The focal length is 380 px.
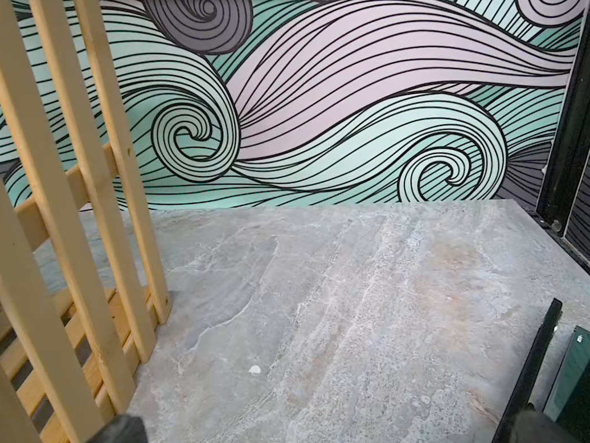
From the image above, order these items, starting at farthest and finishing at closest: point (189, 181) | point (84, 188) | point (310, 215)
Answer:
point (189, 181)
point (310, 215)
point (84, 188)

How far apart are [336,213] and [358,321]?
0.584 ft

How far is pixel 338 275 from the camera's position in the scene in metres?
0.361

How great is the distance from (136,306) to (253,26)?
0.315m

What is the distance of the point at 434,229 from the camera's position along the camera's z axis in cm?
42.3

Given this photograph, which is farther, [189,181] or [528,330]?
[189,181]

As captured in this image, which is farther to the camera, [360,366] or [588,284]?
[588,284]

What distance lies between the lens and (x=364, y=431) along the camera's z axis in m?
0.235

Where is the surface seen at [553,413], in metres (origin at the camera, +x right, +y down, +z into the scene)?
(0.154, 0.106, 0.220)

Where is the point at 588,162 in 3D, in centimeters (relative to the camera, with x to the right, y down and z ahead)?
(36.0, -6.8, 44.4)

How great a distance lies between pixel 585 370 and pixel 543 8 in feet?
1.214

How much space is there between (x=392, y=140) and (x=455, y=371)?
0.294 m

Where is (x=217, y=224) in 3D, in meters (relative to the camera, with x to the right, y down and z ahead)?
(-0.088, 0.003, 0.460)

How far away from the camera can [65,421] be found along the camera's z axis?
0.671ft

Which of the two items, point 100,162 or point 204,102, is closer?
point 100,162

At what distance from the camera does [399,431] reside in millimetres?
233

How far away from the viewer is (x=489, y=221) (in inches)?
16.98

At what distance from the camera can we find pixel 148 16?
0.442m

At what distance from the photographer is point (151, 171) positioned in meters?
0.518

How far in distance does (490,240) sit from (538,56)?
21.7cm

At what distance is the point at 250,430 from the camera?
0.242 m

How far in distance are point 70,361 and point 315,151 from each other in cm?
35.7

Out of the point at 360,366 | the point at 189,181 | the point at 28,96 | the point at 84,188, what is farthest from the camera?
the point at 189,181
